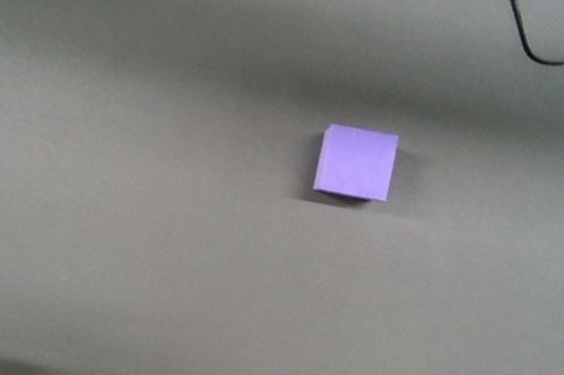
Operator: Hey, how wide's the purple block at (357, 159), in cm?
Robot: 6.6 centimetres
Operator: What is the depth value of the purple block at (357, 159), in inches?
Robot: 19.2 inches
